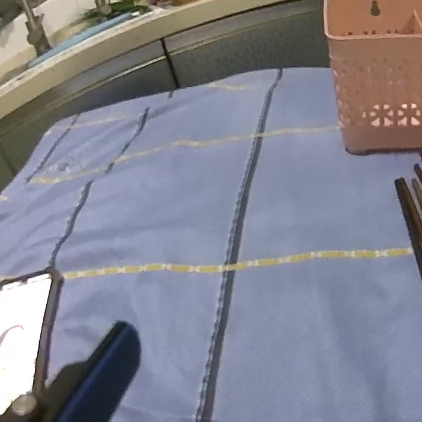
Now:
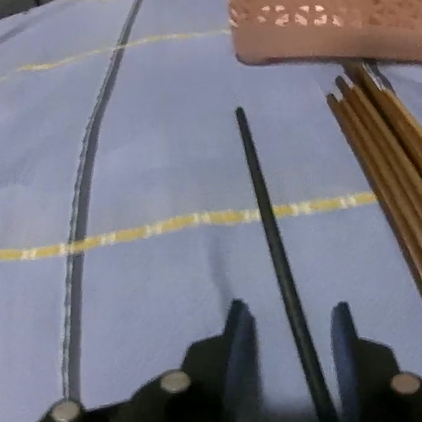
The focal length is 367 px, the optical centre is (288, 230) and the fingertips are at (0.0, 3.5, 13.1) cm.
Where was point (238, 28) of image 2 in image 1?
[345, 128]
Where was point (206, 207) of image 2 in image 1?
[320, 248]
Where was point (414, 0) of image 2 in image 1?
out of view
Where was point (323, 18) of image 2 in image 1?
[404, 120]
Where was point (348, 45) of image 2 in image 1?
out of view
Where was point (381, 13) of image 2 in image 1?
out of view
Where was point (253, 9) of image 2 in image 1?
[355, 116]
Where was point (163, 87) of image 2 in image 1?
[293, 169]
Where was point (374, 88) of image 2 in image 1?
out of view
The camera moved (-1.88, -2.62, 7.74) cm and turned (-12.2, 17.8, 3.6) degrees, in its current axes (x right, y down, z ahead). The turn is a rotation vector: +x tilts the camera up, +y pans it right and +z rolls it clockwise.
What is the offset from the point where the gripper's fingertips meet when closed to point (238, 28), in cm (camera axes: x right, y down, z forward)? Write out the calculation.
Same point in image 1: (345, 128)
Lens distortion: too large to triangulate
Depth ≈ 18.4 cm
Right of the camera ≈ -2.8 cm
Down from the camera ≈ -11.5 cm
From the fingertips = (right, down, depth) − fingertips = (-2.8, -11.5, 18.4) − (0.0, 3.5, 13.1) = (-2.8, -15.0, 5.3) cm
Between the fingers? no
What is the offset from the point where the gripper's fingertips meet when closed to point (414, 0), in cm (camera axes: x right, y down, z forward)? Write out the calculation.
Same point in image 1: out of view, so can't triangulate
Depth ≈ 17.4 cm
Right of the camera ≈ 7.4 cm
Down from the camera ≈ -13.4 cm
From the fingertips = (right, down, depth) − fingertips = (7.4, -13.4, 17.4) − (0.0, 3.5, 13.1) = (7.4, -16.9, 4.3) cm
Between the fingers? no
